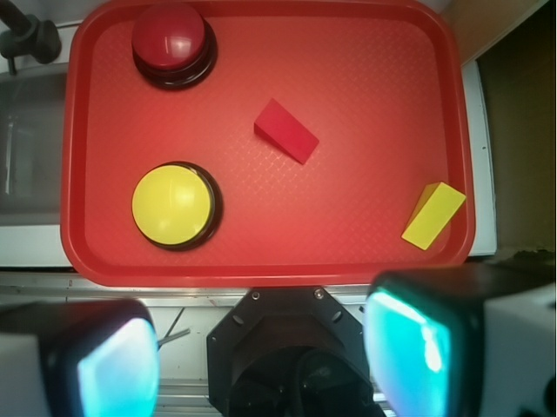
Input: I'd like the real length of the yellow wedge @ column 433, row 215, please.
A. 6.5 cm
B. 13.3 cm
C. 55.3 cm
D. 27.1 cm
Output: A
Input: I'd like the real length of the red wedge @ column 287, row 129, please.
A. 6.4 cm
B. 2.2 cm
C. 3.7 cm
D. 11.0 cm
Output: A
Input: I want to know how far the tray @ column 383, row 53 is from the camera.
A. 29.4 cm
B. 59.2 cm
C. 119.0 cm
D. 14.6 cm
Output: A
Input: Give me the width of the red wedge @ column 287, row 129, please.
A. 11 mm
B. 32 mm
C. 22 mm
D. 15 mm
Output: B
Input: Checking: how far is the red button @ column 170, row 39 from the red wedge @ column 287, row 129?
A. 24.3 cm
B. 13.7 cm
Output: B
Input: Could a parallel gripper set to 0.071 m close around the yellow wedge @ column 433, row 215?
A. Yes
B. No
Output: A
